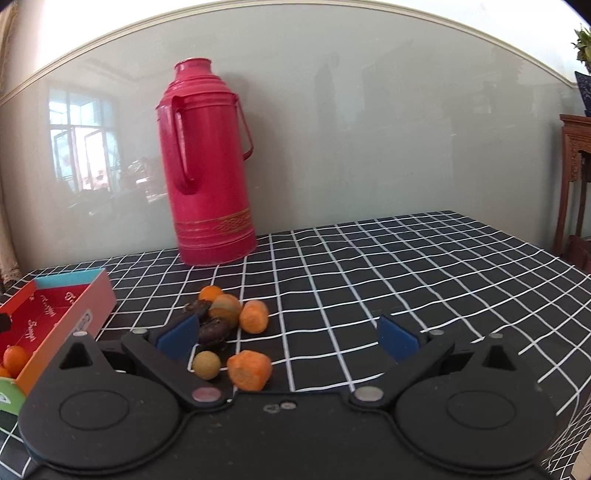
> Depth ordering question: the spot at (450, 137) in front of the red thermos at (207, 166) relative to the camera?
nope
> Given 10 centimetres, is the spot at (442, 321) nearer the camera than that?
nope
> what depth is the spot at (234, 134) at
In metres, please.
0.413
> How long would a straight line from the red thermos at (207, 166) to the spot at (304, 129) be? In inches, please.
9.3
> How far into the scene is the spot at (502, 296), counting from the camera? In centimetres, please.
25.1
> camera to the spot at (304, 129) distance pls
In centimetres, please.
52.3
